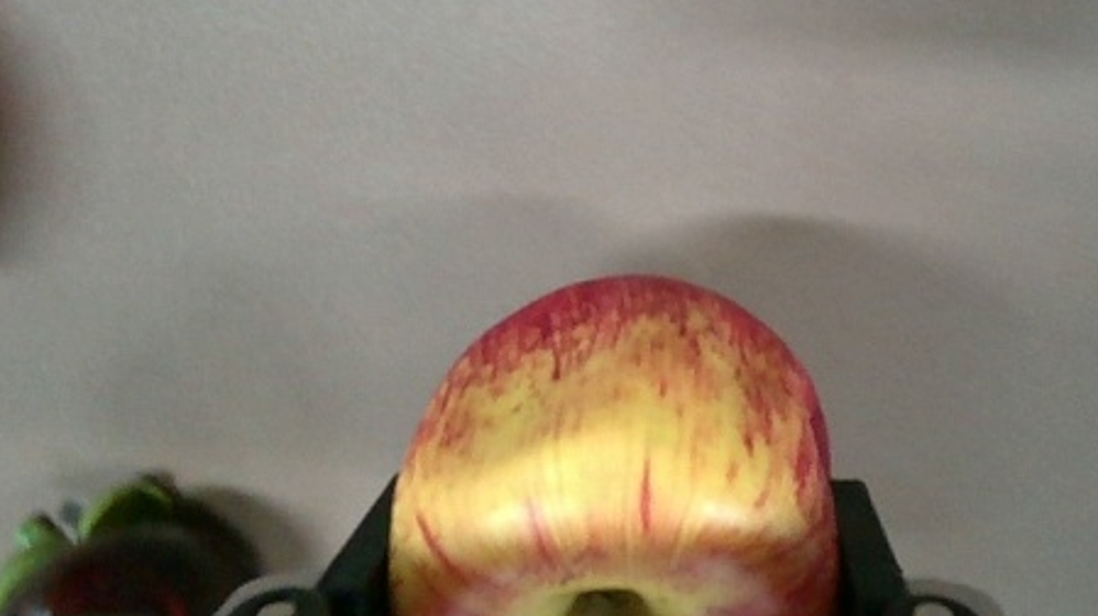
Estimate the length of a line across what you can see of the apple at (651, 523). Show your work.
Physical size ≈ 5.9 cm
Edge pixels: (392, 523), (835, 523)
Apparent size = 835 − 392 = 443 px
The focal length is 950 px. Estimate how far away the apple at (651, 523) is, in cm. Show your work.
Distance = focal length × physical size / apparent size = 950 × 5.9 / 443 = 12.7 cm
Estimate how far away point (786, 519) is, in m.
0.121
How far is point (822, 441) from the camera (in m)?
0.142
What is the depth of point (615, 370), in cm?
13.0
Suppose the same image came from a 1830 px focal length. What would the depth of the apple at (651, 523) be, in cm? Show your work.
Distance = focal length × physical size / apparent size = 1830 × 5.9 / 443 = 24.4 cm
